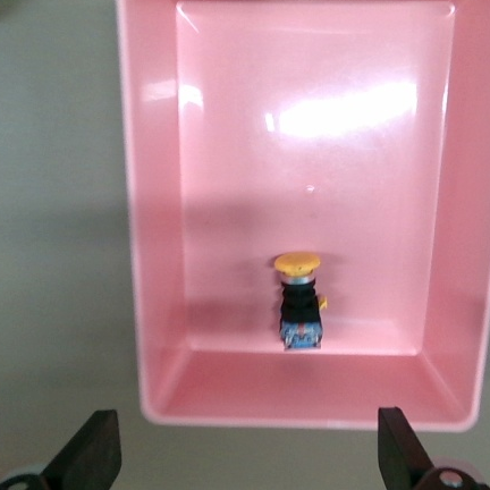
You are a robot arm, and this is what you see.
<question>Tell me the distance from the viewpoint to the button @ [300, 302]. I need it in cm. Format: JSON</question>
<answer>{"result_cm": 36.8}</answer>
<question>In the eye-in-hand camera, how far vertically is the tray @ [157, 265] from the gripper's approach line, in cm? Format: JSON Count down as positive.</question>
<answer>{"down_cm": -3.4}</answer>
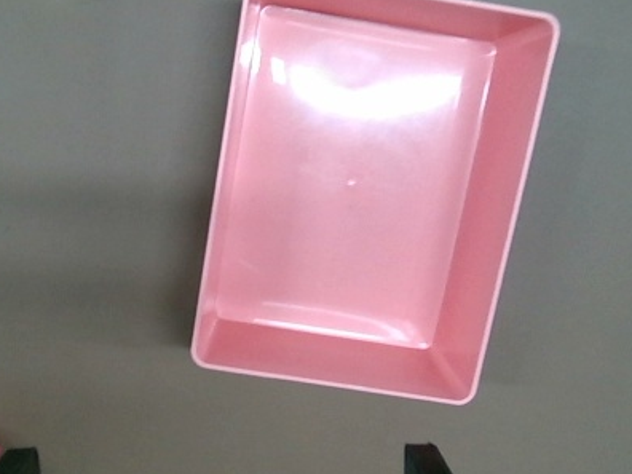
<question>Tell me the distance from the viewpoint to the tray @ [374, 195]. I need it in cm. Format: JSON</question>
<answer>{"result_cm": 58.5}</answer>
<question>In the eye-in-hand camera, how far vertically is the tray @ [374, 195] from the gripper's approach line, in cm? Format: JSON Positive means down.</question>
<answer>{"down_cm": -4.2}</answer>
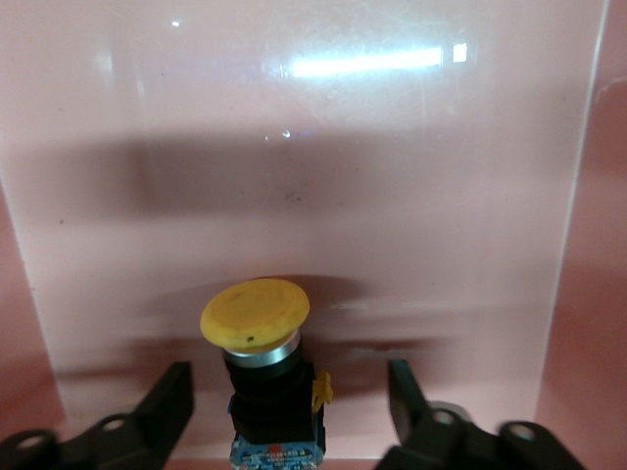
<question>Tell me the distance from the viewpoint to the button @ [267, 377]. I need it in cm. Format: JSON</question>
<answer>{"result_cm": 13.4}</answer>
